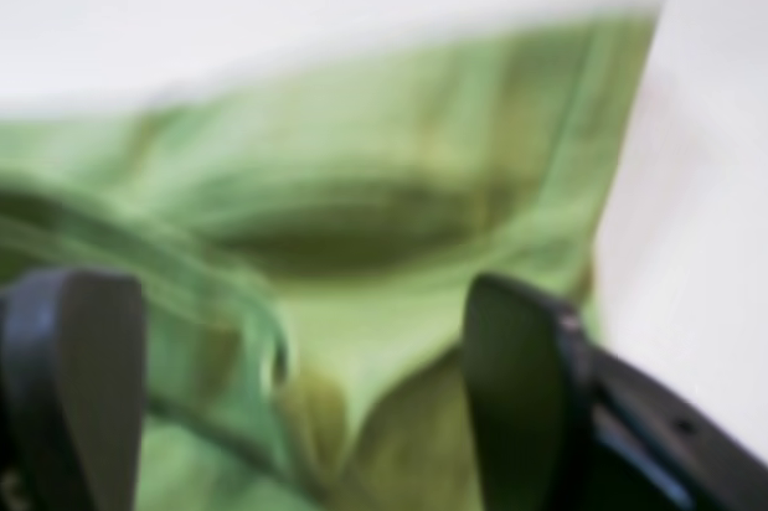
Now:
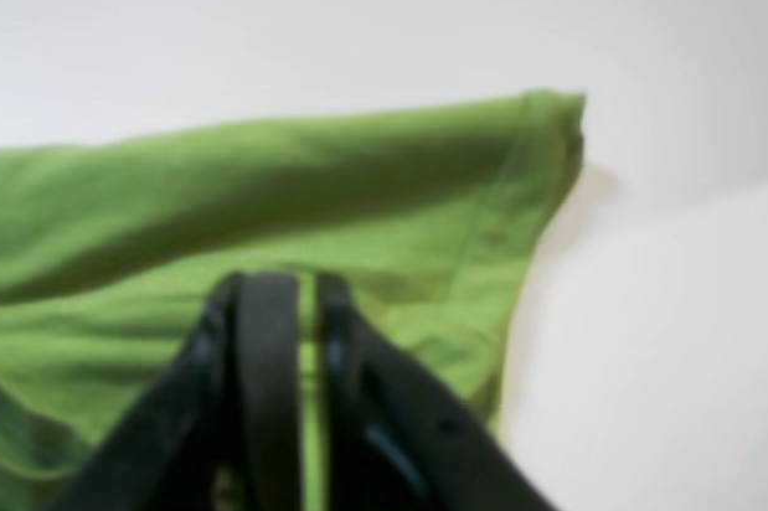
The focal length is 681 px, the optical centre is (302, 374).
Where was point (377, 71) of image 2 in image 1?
out of view
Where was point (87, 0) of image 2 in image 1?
out of view
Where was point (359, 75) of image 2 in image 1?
out of view
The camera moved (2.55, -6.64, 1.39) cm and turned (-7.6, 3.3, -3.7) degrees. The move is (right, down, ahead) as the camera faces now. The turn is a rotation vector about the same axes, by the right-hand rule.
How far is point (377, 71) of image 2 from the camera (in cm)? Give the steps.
Match in image 1: out of view, so can't triangulate
Estimated depth ~ 20.3 cm
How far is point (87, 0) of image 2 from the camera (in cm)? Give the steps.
Match in image 1: out of view, so can't triangulate
Estimated depth ~ 20.4 cm
